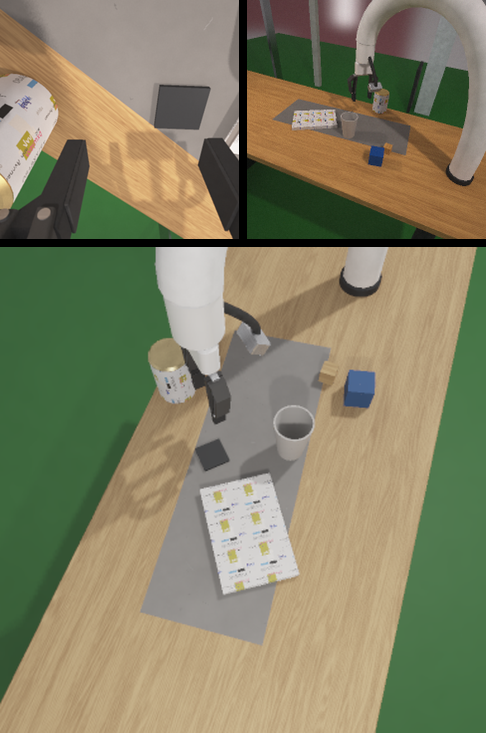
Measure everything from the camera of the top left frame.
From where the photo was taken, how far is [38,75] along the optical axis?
0.659 feet

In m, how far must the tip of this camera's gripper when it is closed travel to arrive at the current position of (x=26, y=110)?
0.105

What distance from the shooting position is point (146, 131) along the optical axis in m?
0.234

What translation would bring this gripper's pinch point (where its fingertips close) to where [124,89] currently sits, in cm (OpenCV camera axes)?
(-0.9, -5.0, 8.6)

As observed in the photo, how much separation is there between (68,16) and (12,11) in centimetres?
4.6

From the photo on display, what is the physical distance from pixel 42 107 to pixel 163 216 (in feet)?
0.862

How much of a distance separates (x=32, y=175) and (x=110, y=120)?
1.660 m

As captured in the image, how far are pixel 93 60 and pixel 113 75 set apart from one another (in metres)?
0.023

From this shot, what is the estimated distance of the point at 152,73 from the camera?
0.194 metres

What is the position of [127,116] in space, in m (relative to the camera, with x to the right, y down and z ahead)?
(0.009, -0.003, 0.223)

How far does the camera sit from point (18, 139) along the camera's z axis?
147 mm

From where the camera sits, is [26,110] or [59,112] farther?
[59,112]

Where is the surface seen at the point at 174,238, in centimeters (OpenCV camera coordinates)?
(59.7, 128.3, 215.6)

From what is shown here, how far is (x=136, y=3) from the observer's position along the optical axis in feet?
0.533

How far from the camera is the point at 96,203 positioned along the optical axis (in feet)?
6.089

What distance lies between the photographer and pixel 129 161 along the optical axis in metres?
0.261

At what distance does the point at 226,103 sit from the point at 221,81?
0.027 m

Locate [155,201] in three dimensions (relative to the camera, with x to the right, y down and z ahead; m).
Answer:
(0.055, 0.126, 0.307)

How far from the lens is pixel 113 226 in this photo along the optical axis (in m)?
2.064

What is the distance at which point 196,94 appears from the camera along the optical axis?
199 mm

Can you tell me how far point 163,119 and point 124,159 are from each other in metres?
0.079

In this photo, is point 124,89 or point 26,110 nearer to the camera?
point 26,110
